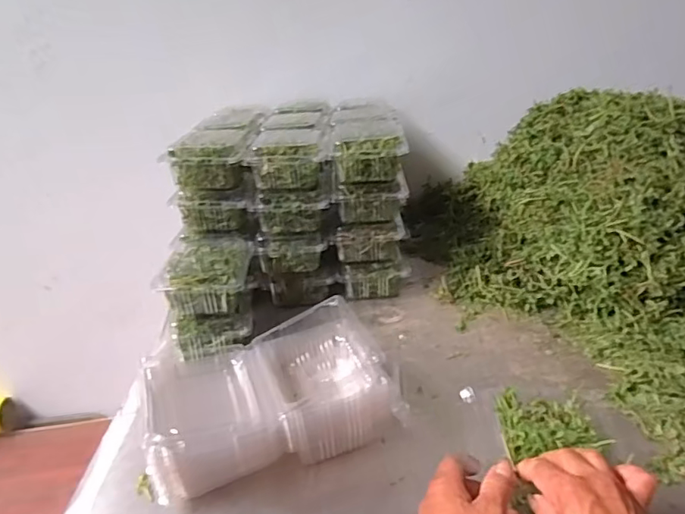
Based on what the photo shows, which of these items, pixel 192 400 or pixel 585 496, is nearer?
pixel 585 496

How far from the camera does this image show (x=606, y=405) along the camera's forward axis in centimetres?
59.9

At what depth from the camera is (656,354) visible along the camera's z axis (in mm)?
658

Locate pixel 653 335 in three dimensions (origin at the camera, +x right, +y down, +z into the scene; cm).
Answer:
(39.7, 10.0, 69.1)

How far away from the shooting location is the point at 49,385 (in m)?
1.426

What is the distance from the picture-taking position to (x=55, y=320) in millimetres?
1485

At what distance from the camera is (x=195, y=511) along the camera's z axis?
0.490 m

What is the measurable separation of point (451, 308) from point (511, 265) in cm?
12.1

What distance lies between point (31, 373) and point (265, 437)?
1.188 m

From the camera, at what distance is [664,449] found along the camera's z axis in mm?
525

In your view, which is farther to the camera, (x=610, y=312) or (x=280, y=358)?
(x=610, y=312)

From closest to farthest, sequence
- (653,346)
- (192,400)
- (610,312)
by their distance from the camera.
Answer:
1. (192,400)
2. (653,346)
3. (610,312)

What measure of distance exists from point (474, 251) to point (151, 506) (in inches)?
23.85

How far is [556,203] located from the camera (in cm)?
82.6

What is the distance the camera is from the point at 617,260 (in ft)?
2.406

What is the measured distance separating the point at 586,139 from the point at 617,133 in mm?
47

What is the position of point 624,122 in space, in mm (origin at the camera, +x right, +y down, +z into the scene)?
(429, -204, 823)

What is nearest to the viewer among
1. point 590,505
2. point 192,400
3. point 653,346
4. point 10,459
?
point 590,505

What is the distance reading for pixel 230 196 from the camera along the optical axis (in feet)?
2.509

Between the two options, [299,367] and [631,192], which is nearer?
[299,367]

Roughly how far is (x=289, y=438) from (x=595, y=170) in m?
0.602

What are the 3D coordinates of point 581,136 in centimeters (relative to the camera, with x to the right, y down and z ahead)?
(38.2, -19.3, 86.5)

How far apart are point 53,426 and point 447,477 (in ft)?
3.895
